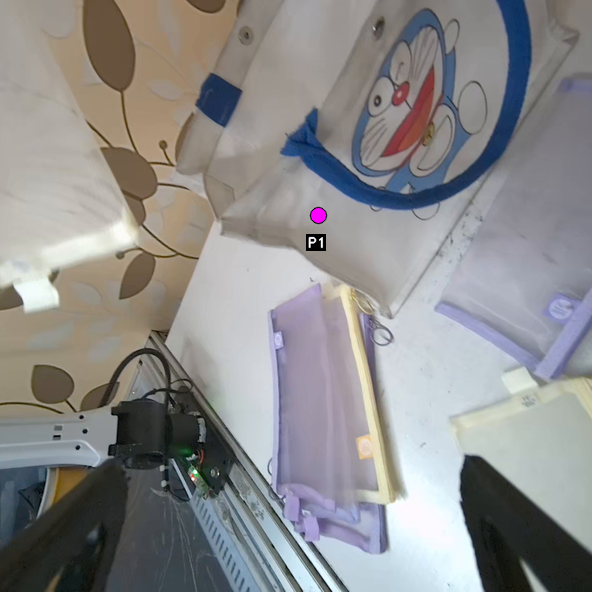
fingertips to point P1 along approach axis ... 21.0 cm
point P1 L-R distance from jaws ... 2.5 cm to the right
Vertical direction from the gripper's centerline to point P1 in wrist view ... up
